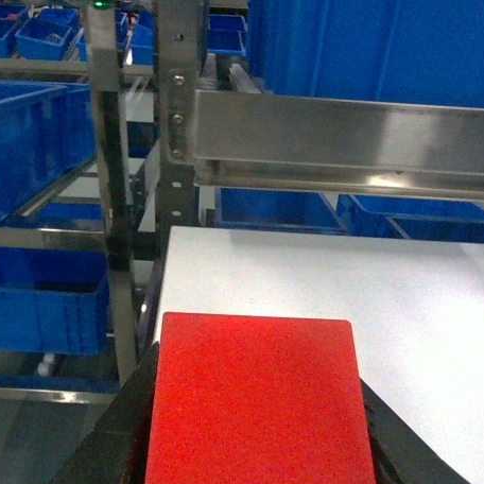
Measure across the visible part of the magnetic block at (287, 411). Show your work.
Actual size ≈ 3.5 cm
Opposite edges: (152, 411), (364, 411)
Size in pixels = 364 - 152 = 212 px
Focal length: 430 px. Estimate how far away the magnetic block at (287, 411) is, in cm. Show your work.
Distance from the camera = focal length * actual size / size in pixels = 430 * 3.5 / 212 = 7.1 cm
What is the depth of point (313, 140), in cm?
43.3
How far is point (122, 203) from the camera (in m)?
0.633
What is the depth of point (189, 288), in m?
0.459
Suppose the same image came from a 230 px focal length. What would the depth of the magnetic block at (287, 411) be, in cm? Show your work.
Distance from the camera = focal length * actual size / size in pixels = 230 * 3.5 / 212 = 3.8 cm
